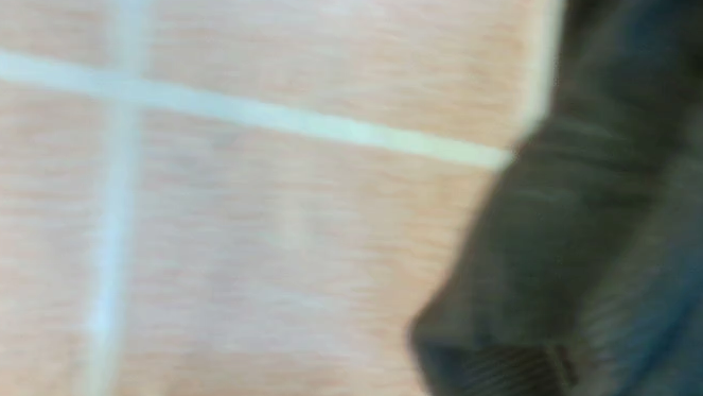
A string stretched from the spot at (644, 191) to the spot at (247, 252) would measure 4.5 cm.
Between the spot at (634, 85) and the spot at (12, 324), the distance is 7.2 cm.
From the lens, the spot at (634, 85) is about 10.7 cm away.
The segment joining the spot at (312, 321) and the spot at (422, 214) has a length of 1.7 cm.
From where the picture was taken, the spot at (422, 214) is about 11.0 cm away.
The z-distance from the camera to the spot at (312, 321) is 10.7 cm.
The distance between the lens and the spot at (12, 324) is 10.5 cm.
